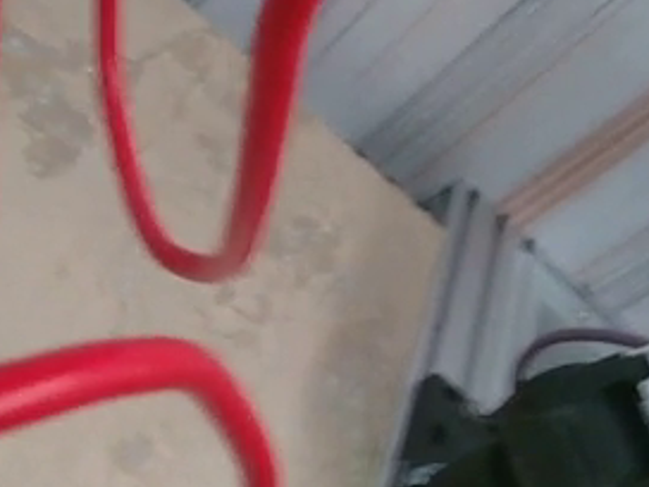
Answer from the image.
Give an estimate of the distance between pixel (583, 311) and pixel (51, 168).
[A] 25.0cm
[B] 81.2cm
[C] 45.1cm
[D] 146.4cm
[C] 45.1cm
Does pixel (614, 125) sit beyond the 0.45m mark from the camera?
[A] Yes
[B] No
[A] Yes
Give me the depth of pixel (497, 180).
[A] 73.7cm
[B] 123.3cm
[A] 73.7cm
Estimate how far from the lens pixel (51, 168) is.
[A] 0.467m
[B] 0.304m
[A] 0.467m
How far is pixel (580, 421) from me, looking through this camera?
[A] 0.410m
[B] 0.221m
[A] 0.410m
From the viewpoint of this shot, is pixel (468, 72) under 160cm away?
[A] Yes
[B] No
[A] Yes
